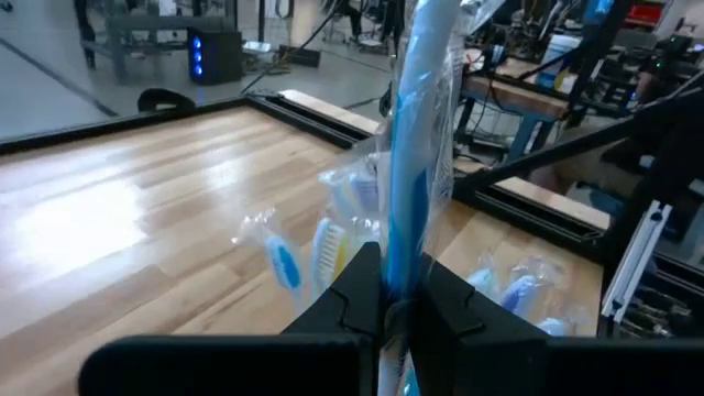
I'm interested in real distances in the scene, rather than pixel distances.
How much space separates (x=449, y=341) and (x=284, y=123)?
72.7cm

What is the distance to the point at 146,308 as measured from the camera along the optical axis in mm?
322

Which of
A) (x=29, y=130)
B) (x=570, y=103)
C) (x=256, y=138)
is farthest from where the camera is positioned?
(x=29, y=130)

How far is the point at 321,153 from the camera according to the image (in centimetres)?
65.7

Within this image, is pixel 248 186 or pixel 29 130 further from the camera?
pixel 29 130

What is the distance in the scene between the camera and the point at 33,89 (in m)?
2.710

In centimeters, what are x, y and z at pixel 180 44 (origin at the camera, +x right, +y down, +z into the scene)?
(-179.4, -162.1, 365.3)

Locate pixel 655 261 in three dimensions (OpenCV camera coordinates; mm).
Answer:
(420, 84, 491)

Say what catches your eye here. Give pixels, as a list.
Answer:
- blue plastic-wrapped toothbrush [413,143]

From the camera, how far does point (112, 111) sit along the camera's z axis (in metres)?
2.619

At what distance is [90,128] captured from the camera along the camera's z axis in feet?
1.849

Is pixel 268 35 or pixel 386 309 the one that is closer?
pixel 386 309

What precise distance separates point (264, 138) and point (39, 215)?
14.06 inches

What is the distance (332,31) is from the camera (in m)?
5.028

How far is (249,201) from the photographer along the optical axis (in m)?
0.490

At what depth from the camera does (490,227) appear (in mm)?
536

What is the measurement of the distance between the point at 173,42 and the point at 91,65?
77.5cm

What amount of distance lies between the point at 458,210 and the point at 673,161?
265mm
